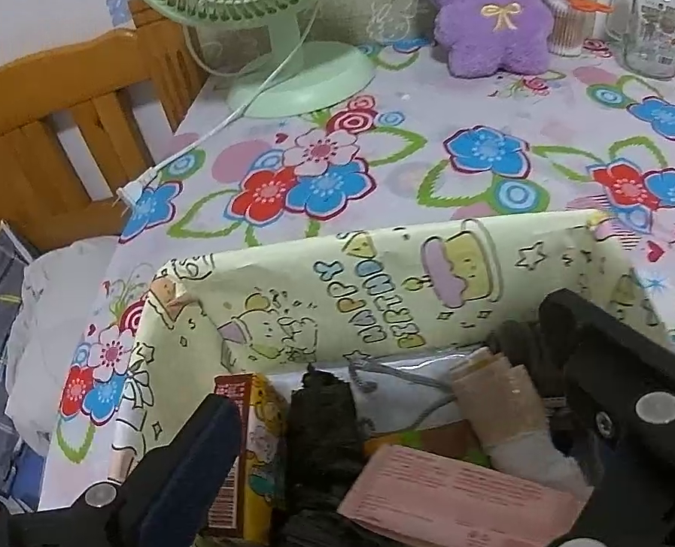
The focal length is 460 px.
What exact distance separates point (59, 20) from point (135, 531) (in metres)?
0.72

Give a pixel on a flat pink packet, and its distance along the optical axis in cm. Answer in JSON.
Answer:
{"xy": [464, 504], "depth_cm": 15.1}

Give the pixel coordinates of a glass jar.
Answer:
(655,24)

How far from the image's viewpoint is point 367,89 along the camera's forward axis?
48.4cm

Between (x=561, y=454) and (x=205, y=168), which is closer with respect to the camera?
(x=561, y=454)

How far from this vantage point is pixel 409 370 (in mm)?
235

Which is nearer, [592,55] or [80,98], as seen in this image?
[592,55]

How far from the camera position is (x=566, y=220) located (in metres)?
0.17

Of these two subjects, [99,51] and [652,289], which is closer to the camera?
[652,289]

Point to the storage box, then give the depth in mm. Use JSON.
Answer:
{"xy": [380, 273], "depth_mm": 194}

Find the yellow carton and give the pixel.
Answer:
[248, 453]

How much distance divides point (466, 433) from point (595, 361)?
12.6 cm

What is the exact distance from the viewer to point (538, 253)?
18.4 cm

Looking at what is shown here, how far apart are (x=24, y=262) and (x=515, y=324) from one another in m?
0.90

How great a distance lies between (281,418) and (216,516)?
5.8 cm

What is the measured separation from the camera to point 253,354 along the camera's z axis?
0.766 feet

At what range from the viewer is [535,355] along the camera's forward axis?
180 millimetres

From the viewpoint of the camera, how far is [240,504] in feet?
0.53

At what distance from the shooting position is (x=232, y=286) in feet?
0.66

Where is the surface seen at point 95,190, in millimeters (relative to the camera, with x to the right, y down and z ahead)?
(-444, -146, 752)

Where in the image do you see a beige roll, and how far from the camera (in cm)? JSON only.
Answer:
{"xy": [509, 409], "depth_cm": 17.0}

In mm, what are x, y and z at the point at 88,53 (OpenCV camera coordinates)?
(-370, -305, 540)
